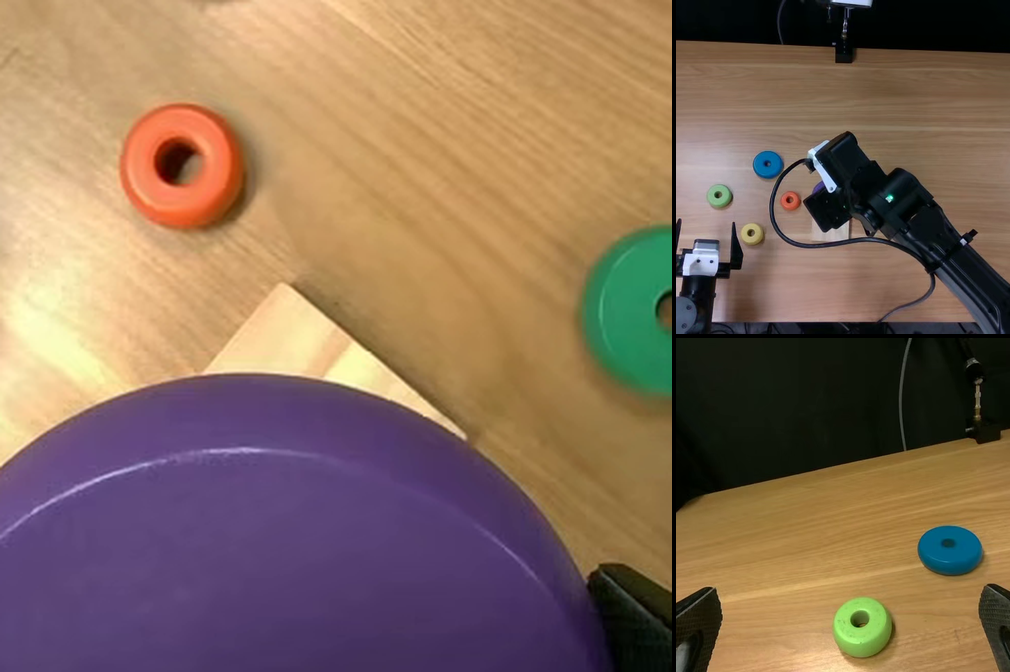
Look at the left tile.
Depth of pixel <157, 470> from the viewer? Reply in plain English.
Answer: The camera is separated from pixel <157, 470> by 72 mm.
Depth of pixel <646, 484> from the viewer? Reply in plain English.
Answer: The camera is separated from pixel <646, 484> by 298 mm.
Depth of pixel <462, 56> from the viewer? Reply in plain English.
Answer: The camera is separated from pixel <462, 56> by 290 mm.
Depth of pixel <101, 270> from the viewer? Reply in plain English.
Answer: The camera is separated from pixel <101, 270> by 287 mm.
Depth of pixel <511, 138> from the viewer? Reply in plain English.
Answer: The camera is separated from pixel <511, 138> by 292 mm.
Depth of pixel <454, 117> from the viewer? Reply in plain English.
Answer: The camera is separated from pixel <454, 117> by 291 mm.
